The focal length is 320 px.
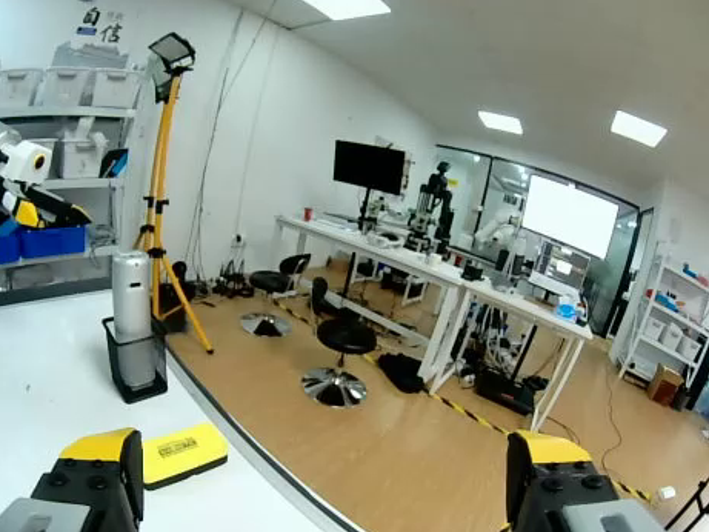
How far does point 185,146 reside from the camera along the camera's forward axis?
7.303 feet

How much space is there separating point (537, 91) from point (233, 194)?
130.47 inches

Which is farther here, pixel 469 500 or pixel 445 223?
pixel 445 223

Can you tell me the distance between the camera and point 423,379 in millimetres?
1913

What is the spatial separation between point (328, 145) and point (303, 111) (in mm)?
550

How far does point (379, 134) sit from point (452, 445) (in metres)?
3.969

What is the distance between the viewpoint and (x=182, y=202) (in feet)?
7.737

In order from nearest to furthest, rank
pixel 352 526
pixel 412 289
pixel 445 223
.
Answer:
1. pixel 352 526
2. pixel 412 289
3. pixel 445 223

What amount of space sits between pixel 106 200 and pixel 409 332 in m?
2.536

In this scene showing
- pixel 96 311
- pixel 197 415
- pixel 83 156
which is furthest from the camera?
pixel 83 156

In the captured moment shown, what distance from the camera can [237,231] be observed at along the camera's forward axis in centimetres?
291.1

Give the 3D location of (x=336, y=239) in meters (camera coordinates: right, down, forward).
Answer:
(-0.122, -0.180, 2.157)

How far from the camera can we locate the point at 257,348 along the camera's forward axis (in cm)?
197.0

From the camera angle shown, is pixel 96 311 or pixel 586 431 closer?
pixel 96 311

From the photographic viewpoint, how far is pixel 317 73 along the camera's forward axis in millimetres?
3091

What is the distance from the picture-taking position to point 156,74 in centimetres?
153.7

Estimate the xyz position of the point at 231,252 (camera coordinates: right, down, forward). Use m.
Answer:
(-1.157, -0.138, 2.913)

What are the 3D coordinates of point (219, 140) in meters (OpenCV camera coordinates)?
(-1.126, -1.100, 2.463)

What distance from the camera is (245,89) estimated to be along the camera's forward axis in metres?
2.495

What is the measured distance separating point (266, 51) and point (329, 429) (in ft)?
10.213

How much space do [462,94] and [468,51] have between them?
1168 mm

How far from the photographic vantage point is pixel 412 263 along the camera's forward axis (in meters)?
1.916

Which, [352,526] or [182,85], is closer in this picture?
[352,526]
